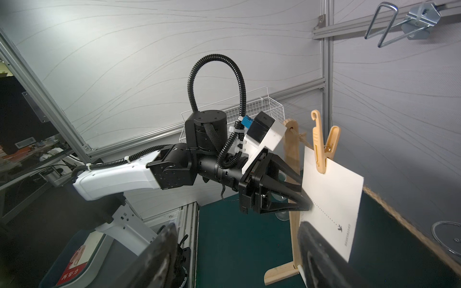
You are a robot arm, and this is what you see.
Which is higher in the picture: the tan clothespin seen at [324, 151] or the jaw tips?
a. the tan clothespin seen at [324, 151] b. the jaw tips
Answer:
a
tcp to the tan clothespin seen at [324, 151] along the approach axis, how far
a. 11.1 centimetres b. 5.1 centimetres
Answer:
a
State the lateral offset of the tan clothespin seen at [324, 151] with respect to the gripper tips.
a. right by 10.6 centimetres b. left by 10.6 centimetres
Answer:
a
